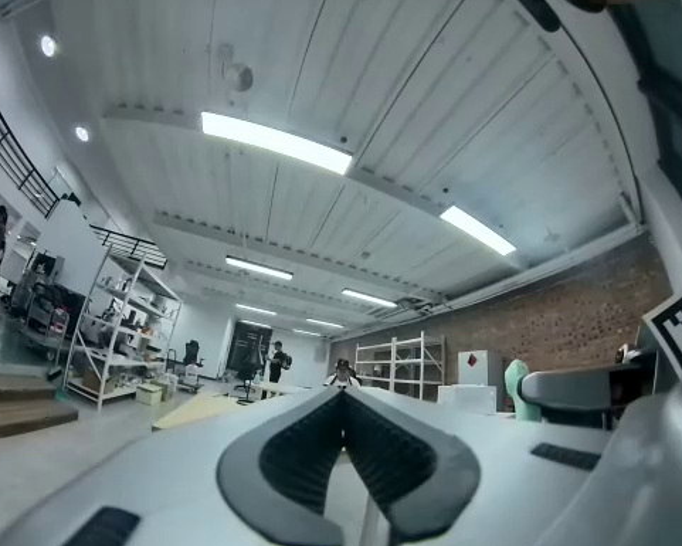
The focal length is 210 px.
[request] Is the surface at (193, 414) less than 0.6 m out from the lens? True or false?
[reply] false
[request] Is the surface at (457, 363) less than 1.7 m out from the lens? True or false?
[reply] false
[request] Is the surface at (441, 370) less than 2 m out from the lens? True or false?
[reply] false
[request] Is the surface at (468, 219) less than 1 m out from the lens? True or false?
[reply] false
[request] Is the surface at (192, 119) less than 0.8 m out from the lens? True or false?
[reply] false
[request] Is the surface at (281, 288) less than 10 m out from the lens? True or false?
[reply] true
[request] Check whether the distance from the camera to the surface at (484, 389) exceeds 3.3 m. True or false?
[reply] false
